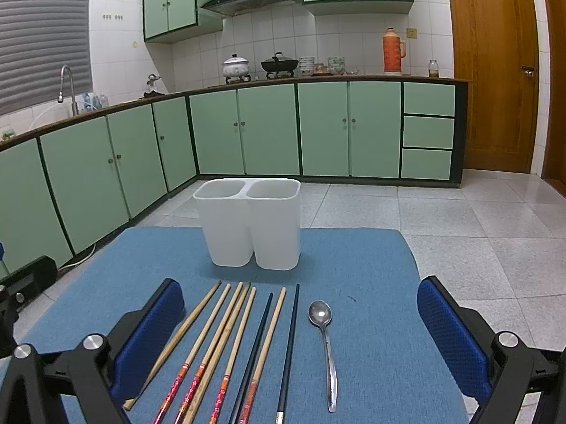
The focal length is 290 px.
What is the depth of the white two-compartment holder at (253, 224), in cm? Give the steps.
Actual size ≈ 14.5 cm
Opposite edges: (200, 224), (299, 224)
Size in pixels = 299 − 200 = 99 px
Distance from the camera = focal length × actual size ÷ size in pixels = 290 × 14.5 ÷ 99 = 42.5 cm
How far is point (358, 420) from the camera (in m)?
0.201
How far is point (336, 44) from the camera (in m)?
2.228
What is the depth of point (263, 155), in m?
2.233
